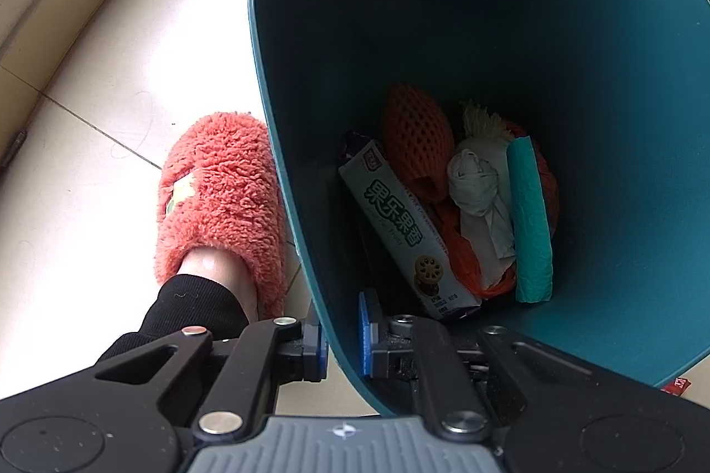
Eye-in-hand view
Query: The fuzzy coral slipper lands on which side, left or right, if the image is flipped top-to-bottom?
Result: Left.
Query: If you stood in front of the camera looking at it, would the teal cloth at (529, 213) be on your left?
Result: Yes.
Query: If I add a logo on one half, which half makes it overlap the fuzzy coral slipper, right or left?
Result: Left.
